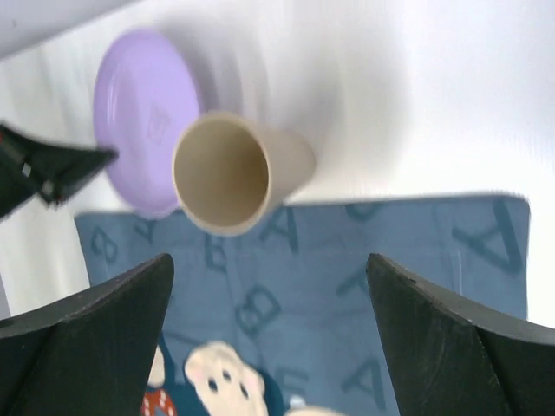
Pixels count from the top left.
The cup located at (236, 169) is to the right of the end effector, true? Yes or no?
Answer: No
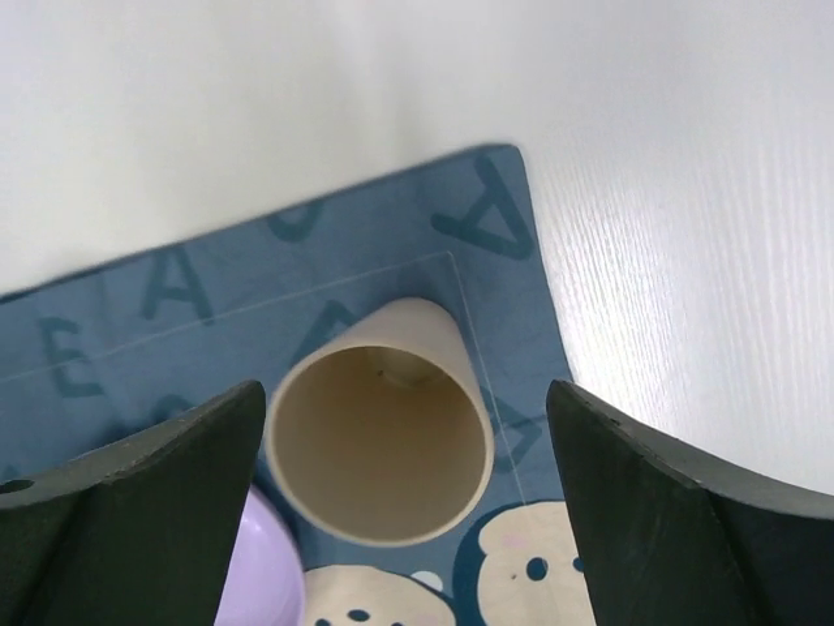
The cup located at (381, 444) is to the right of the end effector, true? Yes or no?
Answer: No
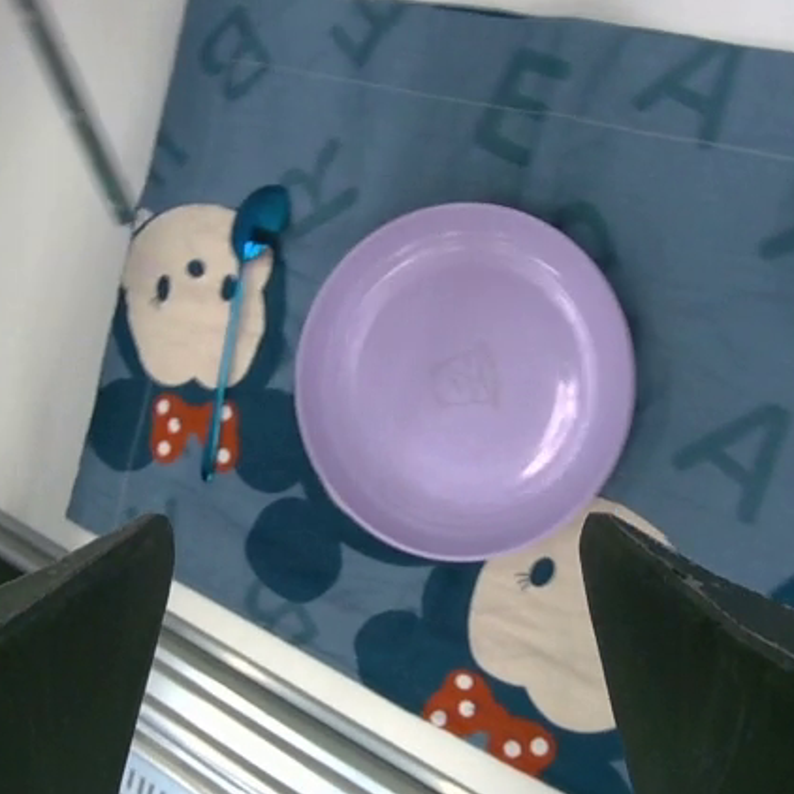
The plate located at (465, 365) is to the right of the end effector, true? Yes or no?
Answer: Yes
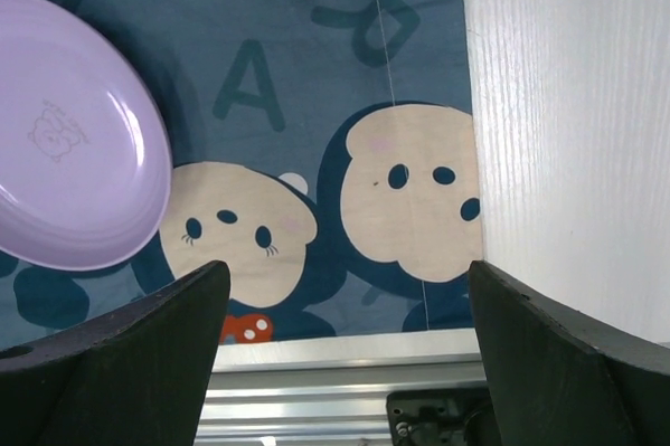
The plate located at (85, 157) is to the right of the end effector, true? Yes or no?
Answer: No
